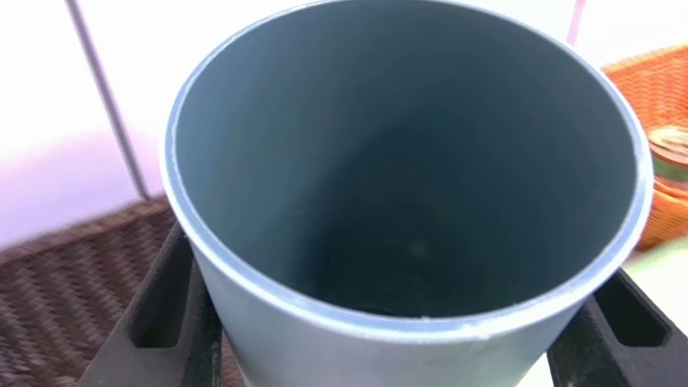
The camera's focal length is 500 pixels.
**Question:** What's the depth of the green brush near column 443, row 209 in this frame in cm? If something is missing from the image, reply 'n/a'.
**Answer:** n/a

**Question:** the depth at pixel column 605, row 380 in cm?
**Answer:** roughly 8.1 centimetres

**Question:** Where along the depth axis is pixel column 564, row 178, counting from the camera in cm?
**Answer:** roughly 9.3 centimetres

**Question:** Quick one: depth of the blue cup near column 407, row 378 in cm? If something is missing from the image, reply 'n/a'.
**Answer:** roughly 6.2 centimetres

